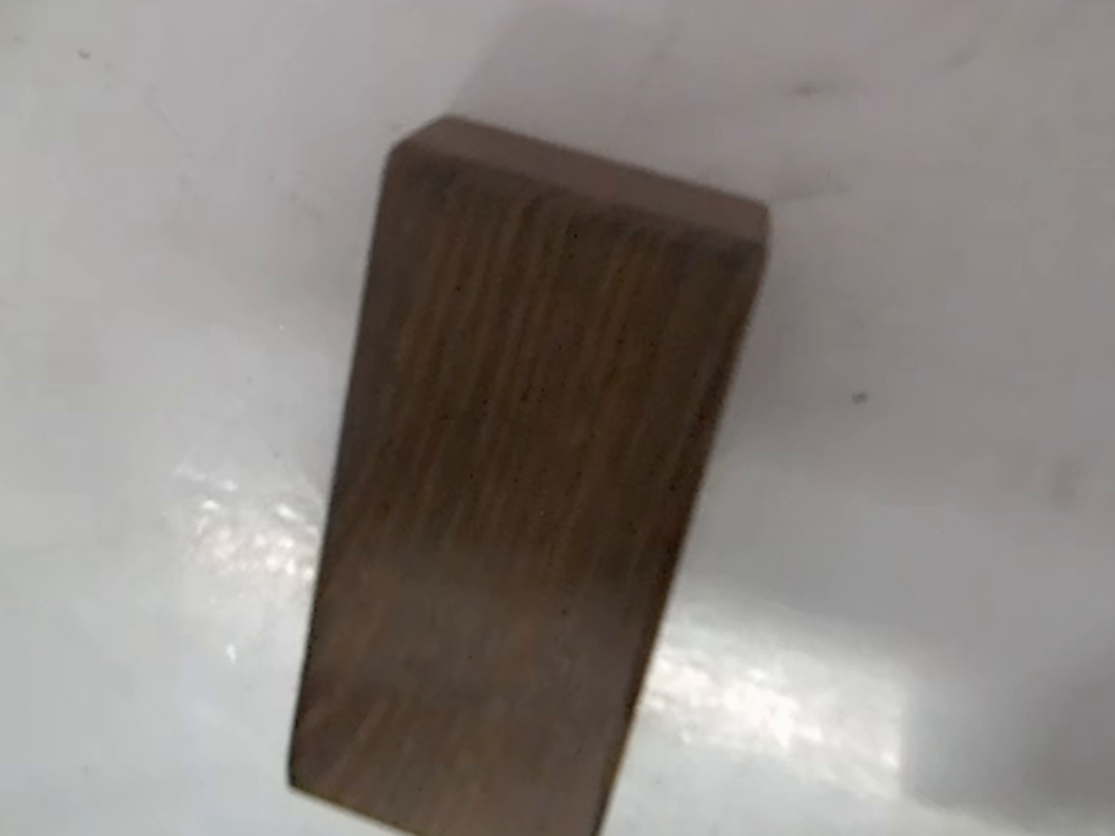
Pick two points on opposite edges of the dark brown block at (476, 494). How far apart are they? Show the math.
Actual size: about 2.9 cm
Endpoints: (338, 454), (680, 554)
Apparent size = sqrt((680 - 338)^2 + (554 - 454)^2) = 356 px
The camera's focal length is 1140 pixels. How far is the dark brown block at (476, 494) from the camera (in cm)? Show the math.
Depth = focal length * actual size / apparent size = 1140 * 2.9 / 356 = 9.3 cm
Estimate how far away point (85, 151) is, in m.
0.109
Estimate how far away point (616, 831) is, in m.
0.118
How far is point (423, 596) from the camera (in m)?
0.097
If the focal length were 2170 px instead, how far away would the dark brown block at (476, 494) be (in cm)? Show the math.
Depth = focal length * actual size / apparent size = 2170 * 2.9 / 356 = 17.7 cm
